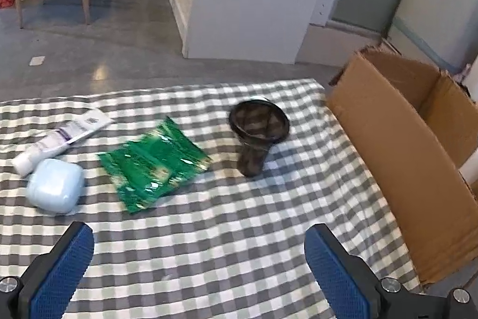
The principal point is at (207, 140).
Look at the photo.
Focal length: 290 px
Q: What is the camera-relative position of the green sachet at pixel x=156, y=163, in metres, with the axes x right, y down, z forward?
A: [-0.038, 0.014, 0.259]
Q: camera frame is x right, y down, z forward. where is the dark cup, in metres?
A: [0.061, -0.024, 0.281]
